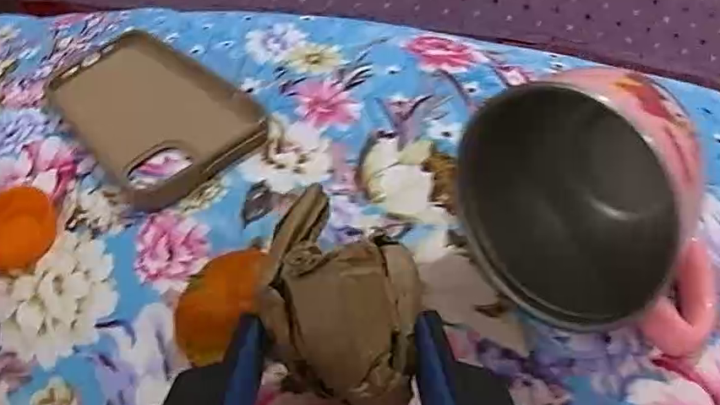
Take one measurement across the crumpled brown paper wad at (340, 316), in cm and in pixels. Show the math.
Real span ≈ 3.8 cm
Edge pixels: (299, 375), (395, 241)
Span in pixels = √((395 - 299)² + (375 - 241)²) = 165 px
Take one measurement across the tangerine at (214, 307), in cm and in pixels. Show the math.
Real span ≈ 4.1 cm
Edge pixels: (180, 352), (260, 247)
Span in pixels = √((260 - 180)² + (352 - 247)²) = 132 px
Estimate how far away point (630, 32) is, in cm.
68.4
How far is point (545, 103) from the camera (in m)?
0.139
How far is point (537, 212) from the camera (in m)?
0.165
